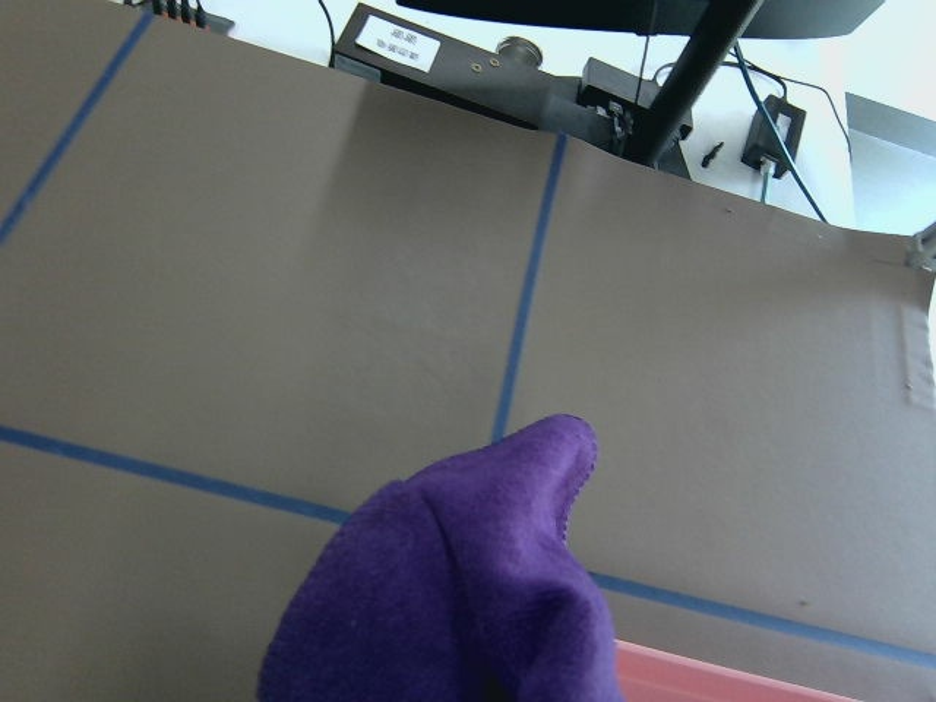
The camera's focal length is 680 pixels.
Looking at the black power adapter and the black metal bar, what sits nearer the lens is the black metal bar.
